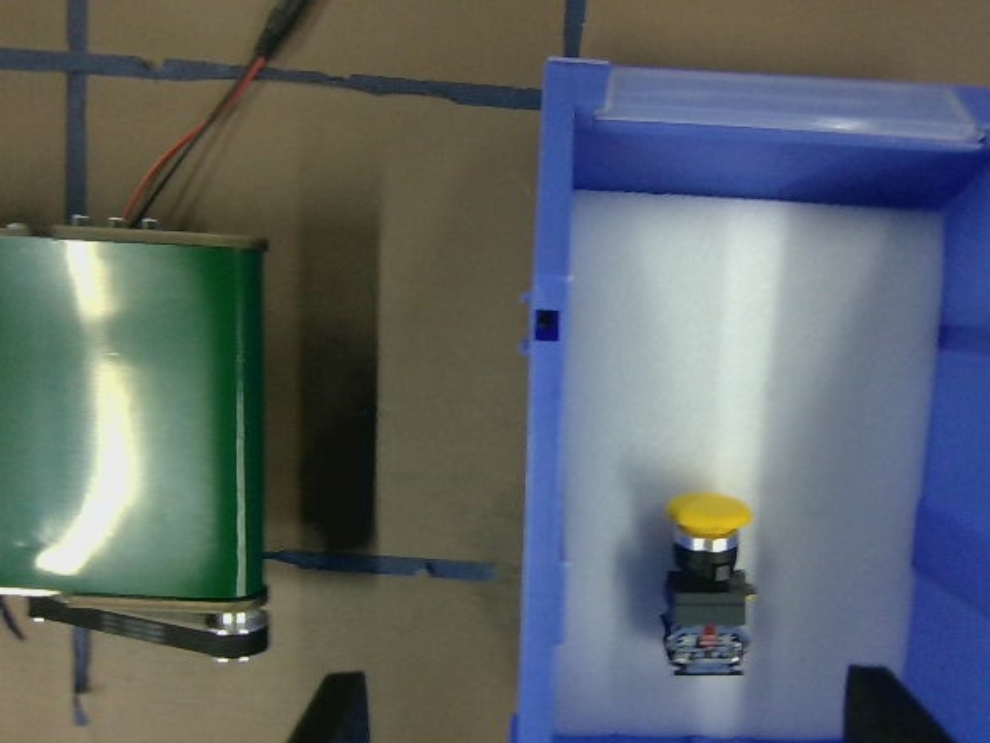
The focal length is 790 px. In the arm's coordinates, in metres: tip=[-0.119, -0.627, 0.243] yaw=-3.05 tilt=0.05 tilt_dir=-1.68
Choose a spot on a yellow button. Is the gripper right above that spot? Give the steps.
Yellow button: pixel (700, 514)
Going straight down, the gripper lands at: (566, 497)
Gap right in the image ~ 0.061 m
Gap up in the image ~ -0.007 m
Image right, in the arm's axes = (cos(yaw), sin(yaw)) = (cos(-3.05), sin(-3.05)) = (-0.996, -0.091)
Image up, in the arm's axes = (-sin(yaw), cos(yaw)) = (0.091, -0.996)
Move = gap right * image right + gap up * image up = 0.061 * (-0.996, -0.091) + (-0.007) * (0.091, -0.996) = (-0.061, 0.001) m
Goal = tip + move = (-0.119, -0.627) + (-0.061, 0.001) = (-0.180, -0.626) m
Length of the move = sqrt((-0.061)**2 + 0.001**2) = 0.061 m
Lined up (within 0.02 m)? 0.061 >= 0.02, so no
